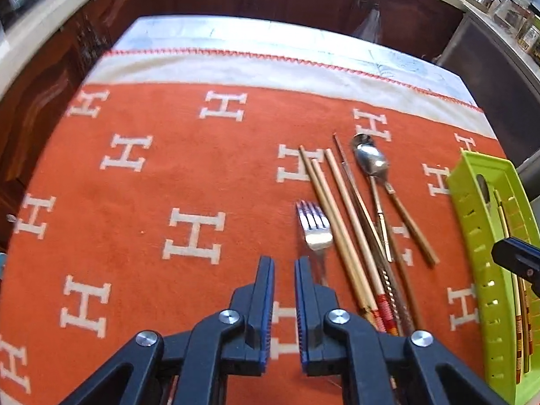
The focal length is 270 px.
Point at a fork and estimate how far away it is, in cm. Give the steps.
Pixel: (313, 220)
Endpoints: (306, 245), (332, 237)
Span in the image = sqrt((332 - 306)**2 + (245 - 237)**2) = 27 px
Physical span ~ 2.2 cm
Distance = focal length * physical span / span in the image = 270 * 2.2 / 27 = 22.0 cm
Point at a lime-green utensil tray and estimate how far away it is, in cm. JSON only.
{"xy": [479, 220], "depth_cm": 23.3}
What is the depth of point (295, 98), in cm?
31.3
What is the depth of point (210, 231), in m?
0.214
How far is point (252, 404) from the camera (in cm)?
15.2
